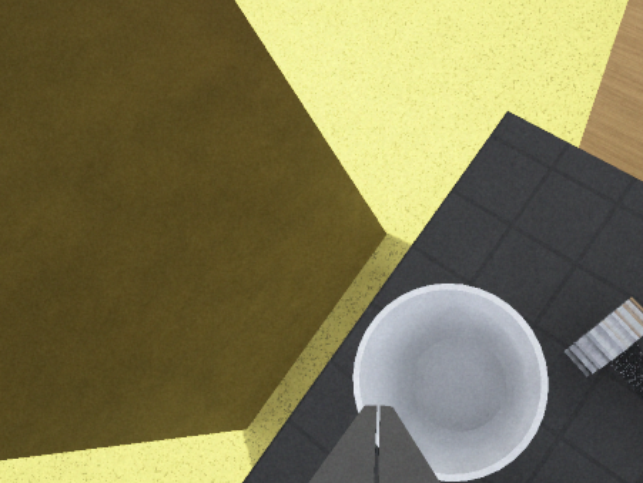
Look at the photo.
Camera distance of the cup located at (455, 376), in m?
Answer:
0.328 m.
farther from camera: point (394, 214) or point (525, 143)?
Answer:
Point (394, 214).
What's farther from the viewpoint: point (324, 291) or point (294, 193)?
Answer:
Point (324, 291).
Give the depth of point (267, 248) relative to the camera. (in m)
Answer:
0.918 m.
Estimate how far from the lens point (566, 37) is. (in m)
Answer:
1.352 m.
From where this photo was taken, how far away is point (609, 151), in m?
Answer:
0.798 m.
